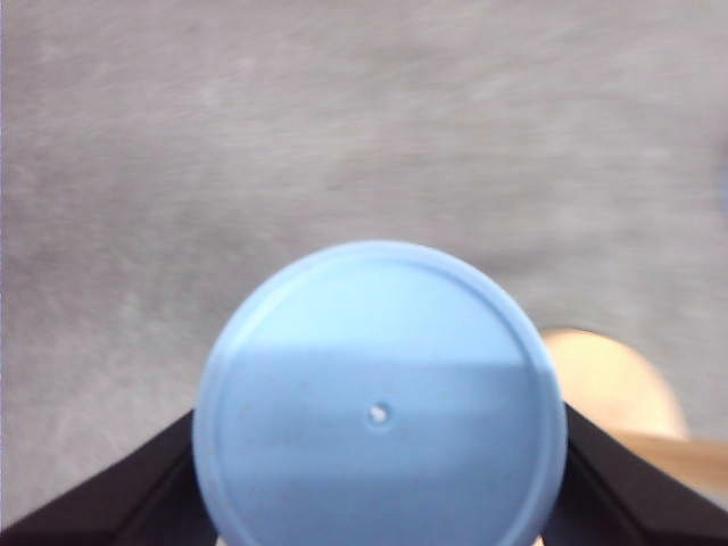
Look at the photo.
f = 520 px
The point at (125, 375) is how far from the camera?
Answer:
26.0cm
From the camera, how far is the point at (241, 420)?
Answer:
7.8cm
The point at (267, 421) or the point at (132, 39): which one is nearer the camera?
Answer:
the point at (267, 421)
